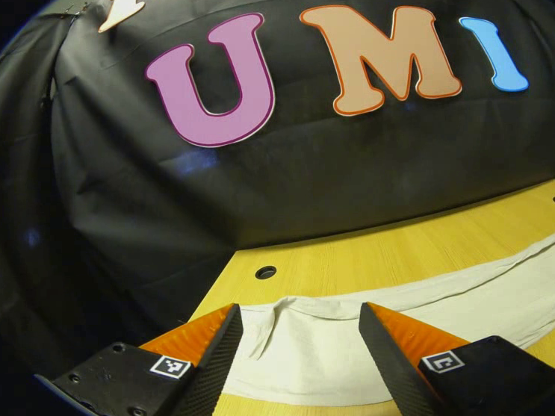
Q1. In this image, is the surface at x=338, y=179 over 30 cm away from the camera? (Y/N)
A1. Y

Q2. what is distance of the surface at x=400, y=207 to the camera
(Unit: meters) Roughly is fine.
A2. Roughly 0.52 m.

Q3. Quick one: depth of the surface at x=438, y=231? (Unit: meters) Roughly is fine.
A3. The camera is 0.46 m from the surface at x=438, y=231.

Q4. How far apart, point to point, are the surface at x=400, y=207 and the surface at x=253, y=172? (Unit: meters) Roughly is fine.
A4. 0.36 m or so.

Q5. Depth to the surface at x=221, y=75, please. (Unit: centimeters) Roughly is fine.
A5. Its depth is about 42 cm.

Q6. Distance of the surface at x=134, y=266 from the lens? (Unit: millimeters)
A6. The surface at x=134, y=266 sits about 612 mm away.

